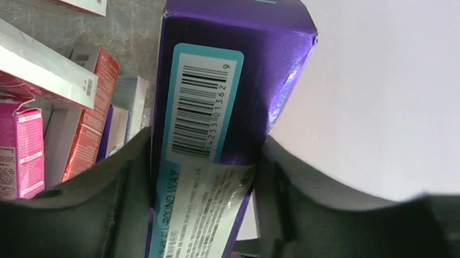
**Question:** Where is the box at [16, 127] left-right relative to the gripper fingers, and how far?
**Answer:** Probably 164 mm to the left.

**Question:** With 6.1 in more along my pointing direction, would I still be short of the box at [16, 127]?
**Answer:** no

